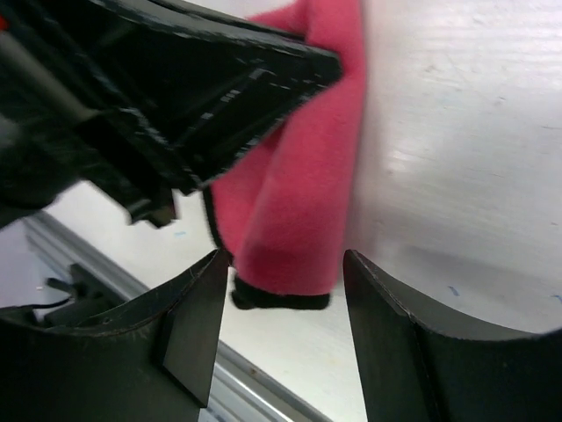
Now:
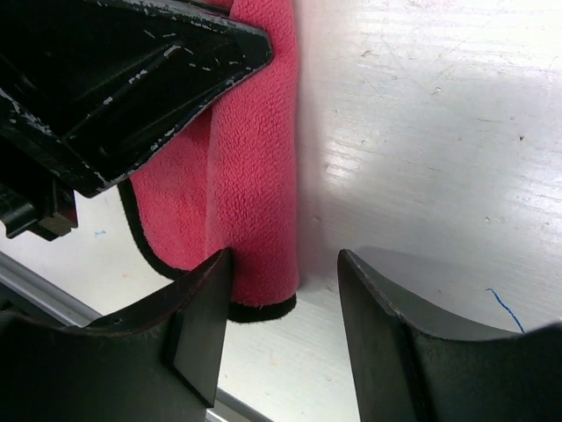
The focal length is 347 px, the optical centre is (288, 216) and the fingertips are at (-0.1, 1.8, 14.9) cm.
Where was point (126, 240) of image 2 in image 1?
[200, 239]
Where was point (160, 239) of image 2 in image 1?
[231, 234]
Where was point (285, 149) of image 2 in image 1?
[344, 155]
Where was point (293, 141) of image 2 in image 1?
[354, 149]
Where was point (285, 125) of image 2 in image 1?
[348, 134]
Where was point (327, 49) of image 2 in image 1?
[394, 66]
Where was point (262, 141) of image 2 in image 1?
[324, 148]
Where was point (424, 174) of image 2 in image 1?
[487, 180]
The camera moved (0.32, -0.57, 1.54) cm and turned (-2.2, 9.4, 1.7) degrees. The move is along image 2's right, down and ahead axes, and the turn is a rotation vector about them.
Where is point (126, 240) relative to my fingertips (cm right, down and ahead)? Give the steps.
Match in image 1: (200, 239)
Lens distortion: small, but the shift is too small to rely on once the turn is undone
Estimated depth ≈ 24.5 cm
Right of the camera ≈ -11.6 cm
Down from the camera ≈ 1.7 cm
From the fingertips = (right, down, depth) − fingertips = (-11.6, 1.7, 24.5) − (-0.1, 1.8, 14.9) = (-11.5, -0.1, 9.6) cm
Between the fingers? no
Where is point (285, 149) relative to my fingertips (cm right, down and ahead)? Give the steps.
Match in image 1: (344, 155)
Lens distortion: small
Corrected for the turn = (344, 155) rotated by (2.2, -9.4, -1.7) degrees = (285, 141)
Parallax in y = 141 − 149 = -8 px, too small to triangulate
Estimated depth ≈ 14.1 cm
Right of the camera = (x − centre x) × depth ÷ focal length = (285 − 288) × 14.1 ÷ 347 = -0.1 cm
Down from the camera = (y − centre y) × depth ÷ focal length = (149 − 216) × 14.1 ÷ 347 = -2.7 cm
From the fingertips = (right, down, depth) − fingertips = (-0.1, -2.7, 14.1) − (-0.1, 1.8, 14.9) = (0.0, -4.5, -0.8) cm
Between the fingers? no
